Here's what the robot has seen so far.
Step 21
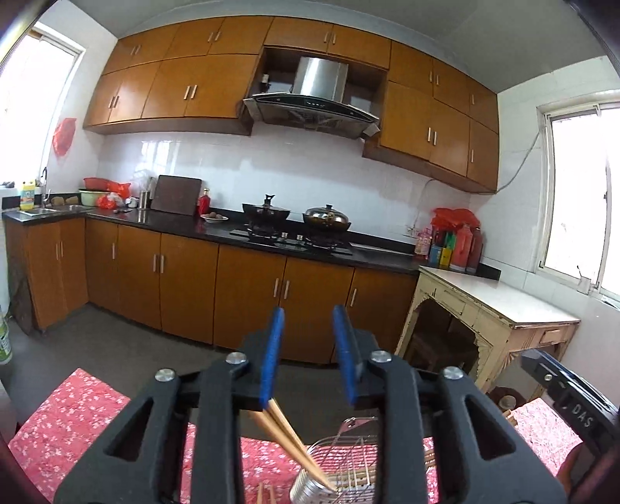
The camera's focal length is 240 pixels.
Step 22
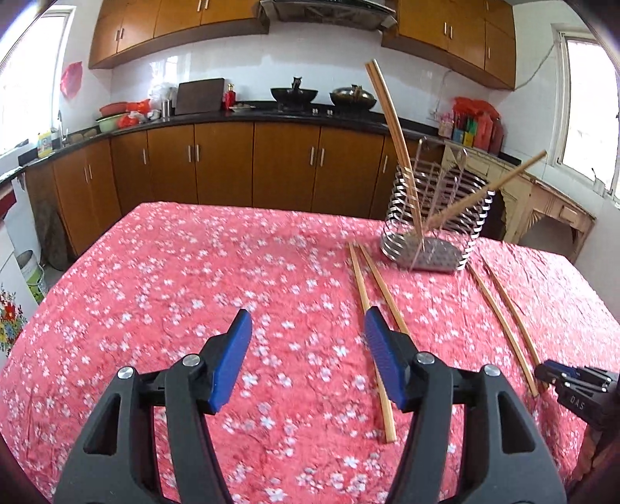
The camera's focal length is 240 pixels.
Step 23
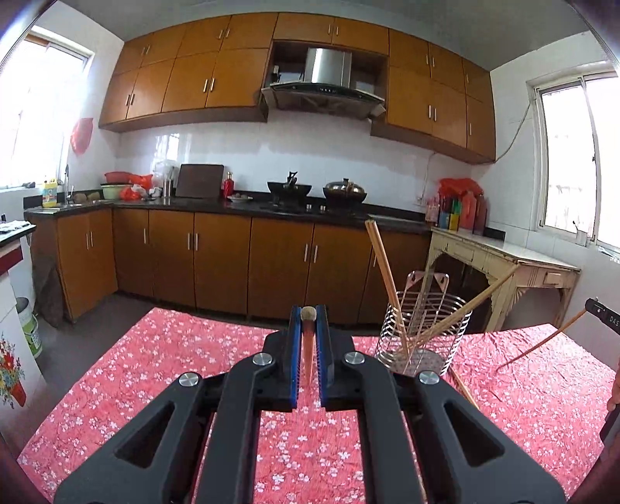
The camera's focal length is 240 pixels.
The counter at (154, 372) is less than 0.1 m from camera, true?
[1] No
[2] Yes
[1] No

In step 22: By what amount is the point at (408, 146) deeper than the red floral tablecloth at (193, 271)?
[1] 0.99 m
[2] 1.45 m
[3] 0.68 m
[1] 0.99 m

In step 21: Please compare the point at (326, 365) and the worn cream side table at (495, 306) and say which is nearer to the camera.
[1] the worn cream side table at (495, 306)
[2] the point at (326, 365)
[1] the worn cream side table at (495, 306)

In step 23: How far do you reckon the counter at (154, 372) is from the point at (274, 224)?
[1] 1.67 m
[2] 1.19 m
[2] 1.19 m

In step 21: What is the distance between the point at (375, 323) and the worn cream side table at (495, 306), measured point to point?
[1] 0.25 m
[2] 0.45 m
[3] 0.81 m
[3] 0.81 m

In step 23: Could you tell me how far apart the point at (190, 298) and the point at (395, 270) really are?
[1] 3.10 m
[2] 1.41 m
[2] 1.41 m

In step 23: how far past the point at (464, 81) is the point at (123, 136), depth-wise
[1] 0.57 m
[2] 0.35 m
[2] 0.35 m

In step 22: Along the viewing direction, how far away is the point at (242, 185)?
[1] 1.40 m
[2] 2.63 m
[1] 1.40 m

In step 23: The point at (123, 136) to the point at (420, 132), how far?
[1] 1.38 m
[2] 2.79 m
[2] 2.79 m

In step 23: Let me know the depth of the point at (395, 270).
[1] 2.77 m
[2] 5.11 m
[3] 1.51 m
[3] 1.51 m

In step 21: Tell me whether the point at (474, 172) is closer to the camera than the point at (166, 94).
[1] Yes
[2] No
[2] No

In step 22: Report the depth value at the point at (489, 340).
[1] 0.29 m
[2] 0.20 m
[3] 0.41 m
[2] 0.20 m

